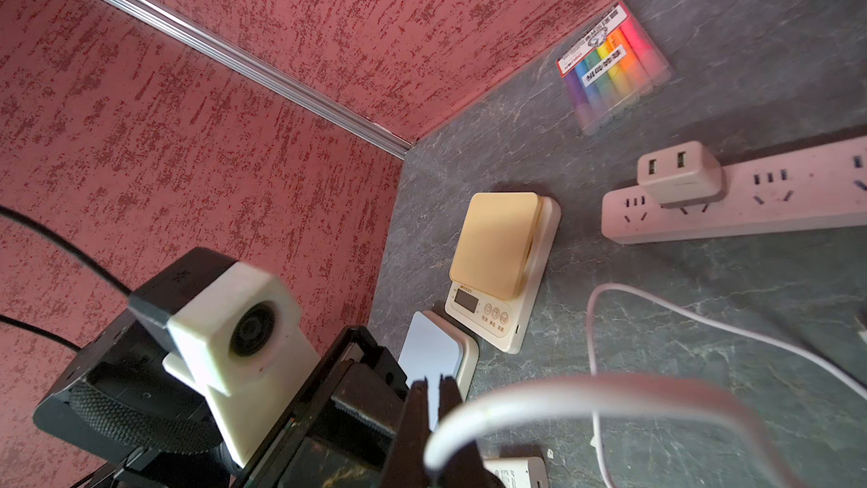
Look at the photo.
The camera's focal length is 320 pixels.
### Suppose a grasp at the current spot misses the two-port charger. Seen from the camera, which side of the empty grasp is the two-port charger on, left or right?
right

### Swinging the camera left or right would put the pink power strip closer to the centre of view. Which is it?
right

### Rotating the image by a full turn, which half holds the pink power strip, left or right?
right

### Would a small leftward shift of the gripper, as seen by the wrist camera, take it toward or away from the two-port charger?
away from

